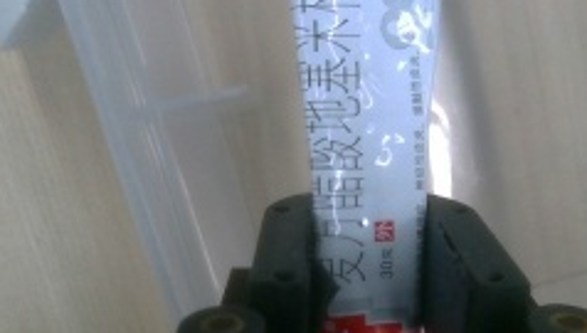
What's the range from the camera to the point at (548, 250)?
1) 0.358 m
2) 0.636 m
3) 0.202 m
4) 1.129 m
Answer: 3) 0.202 m
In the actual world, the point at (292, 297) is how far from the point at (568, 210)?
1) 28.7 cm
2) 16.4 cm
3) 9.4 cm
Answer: 2) 16.4 cm
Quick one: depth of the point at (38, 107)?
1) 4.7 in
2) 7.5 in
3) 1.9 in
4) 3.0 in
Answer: 2) 7.5 in
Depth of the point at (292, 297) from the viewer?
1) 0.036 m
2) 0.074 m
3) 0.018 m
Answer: 2) 0.074 m
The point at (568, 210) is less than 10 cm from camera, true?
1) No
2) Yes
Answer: 1) No
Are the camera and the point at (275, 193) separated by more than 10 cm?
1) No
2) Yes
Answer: 2) Yes
